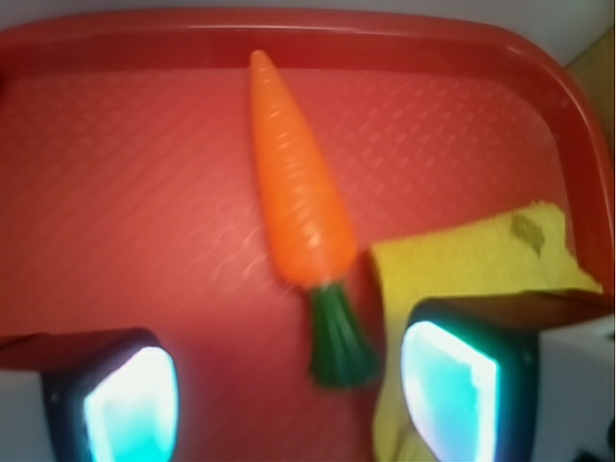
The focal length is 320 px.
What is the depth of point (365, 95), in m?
0.137
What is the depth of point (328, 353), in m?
0.095
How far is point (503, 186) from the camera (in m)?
0.134
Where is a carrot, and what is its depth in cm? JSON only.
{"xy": [296, 187], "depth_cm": 10.7}
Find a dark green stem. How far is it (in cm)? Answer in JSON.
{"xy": [339, 337], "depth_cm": 9.5}
